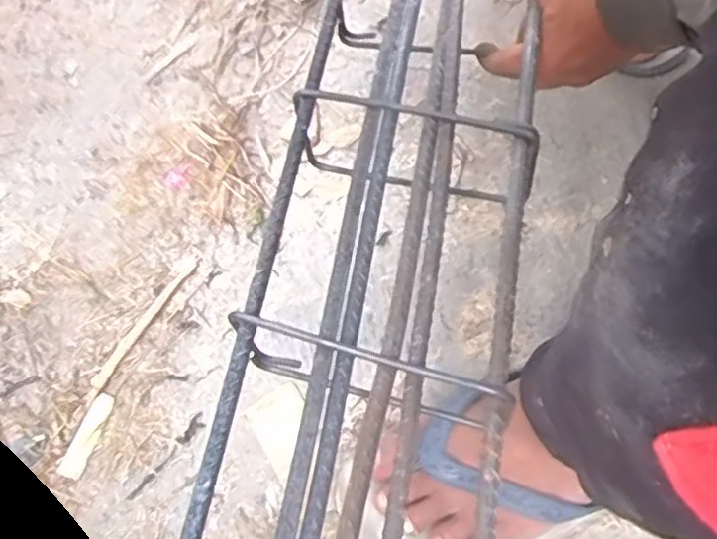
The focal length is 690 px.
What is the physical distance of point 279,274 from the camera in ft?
1.867

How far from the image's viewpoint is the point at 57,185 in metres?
0.618

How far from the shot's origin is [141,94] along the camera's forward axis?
0.661 m

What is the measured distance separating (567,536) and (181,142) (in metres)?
0.455

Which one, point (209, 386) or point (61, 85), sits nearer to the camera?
point (209, 386)

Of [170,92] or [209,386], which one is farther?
[170,92]

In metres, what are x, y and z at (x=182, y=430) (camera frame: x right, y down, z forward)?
(-0.131, 0.120, 0.516)

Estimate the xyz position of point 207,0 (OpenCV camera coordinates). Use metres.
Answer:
(-0.155, -0.276, 0.709)

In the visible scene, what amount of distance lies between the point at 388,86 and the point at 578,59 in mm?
120

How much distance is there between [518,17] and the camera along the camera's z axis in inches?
27.40

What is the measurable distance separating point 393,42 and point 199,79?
31.0 centimetres

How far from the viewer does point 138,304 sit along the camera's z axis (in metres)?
0.558

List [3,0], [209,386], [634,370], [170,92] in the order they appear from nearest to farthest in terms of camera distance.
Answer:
[634,370] < [209,386] < [170,92] < [3,0]

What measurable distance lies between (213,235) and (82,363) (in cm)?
14.5

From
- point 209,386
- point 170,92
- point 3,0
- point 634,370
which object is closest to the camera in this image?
point 634,370

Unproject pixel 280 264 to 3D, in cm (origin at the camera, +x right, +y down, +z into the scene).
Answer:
(-6.4, -0.5, 57.3)

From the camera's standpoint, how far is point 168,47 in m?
0.690

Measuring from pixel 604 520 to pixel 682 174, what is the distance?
1.471 ft

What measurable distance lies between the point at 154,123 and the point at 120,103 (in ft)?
0.146

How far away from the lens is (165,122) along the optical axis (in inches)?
25.28

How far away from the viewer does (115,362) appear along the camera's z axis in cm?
53.3

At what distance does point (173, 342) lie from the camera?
1.795 feet

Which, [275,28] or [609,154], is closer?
[609,154]
